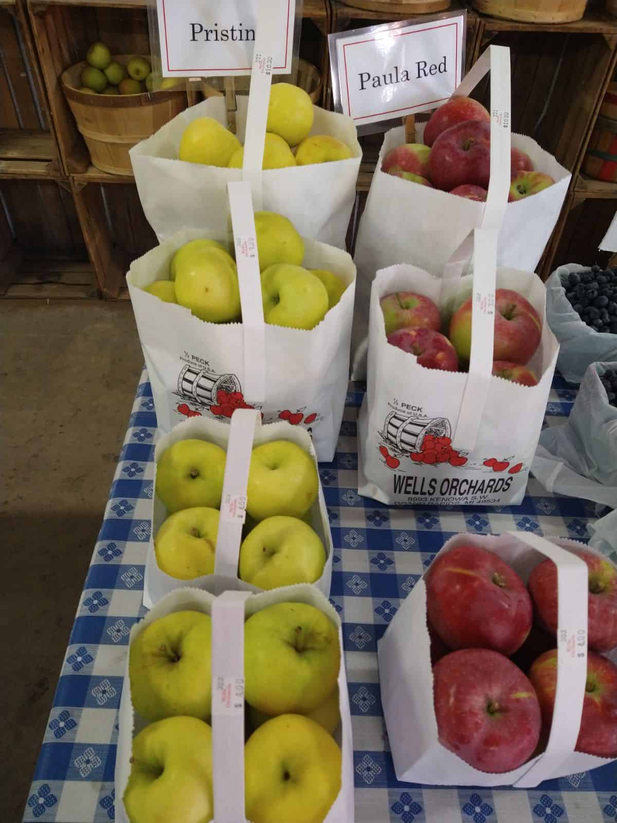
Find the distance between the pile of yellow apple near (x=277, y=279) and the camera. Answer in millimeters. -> It's roughly 742 mm from the lens.
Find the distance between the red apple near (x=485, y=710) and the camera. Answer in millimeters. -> It's roughly 552 mm from the lens.
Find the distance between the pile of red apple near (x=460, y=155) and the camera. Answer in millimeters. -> It's roughly 872 mm from the lens.
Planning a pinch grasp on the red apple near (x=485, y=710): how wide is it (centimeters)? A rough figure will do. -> It's about 7 cm across.
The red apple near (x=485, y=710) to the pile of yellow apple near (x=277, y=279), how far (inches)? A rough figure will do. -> Around 16 in, point to point.
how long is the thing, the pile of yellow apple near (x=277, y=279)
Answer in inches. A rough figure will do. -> Estimated 7 in.
